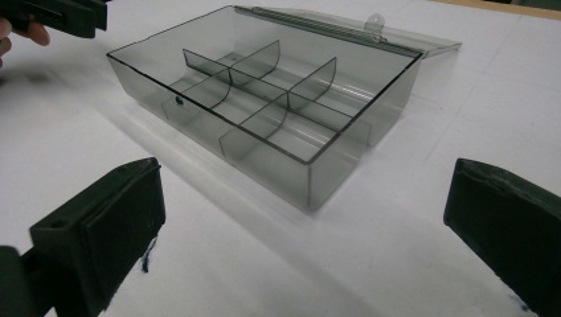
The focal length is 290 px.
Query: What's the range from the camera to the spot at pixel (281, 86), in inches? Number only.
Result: 9.5
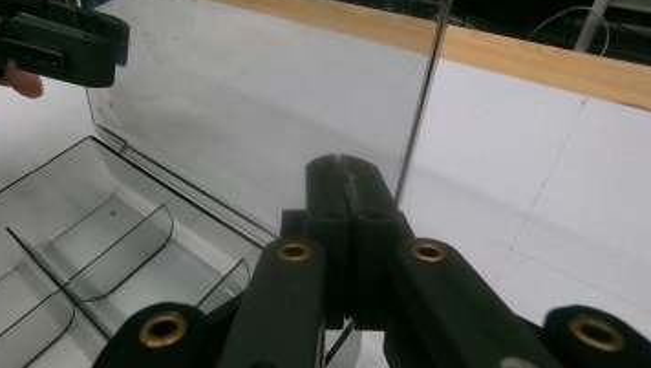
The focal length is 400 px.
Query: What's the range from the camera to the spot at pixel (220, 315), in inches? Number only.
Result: 2.6
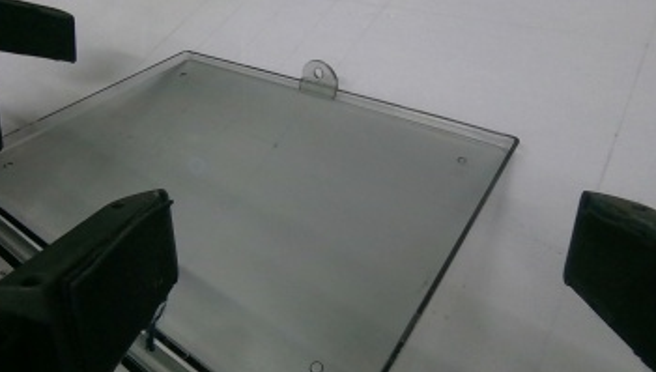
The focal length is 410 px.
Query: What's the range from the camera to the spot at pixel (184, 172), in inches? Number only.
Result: 7.1
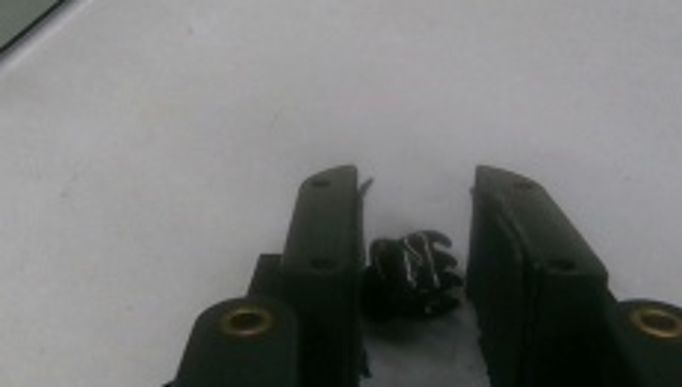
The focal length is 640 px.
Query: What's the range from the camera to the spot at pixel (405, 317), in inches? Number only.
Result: 4.2
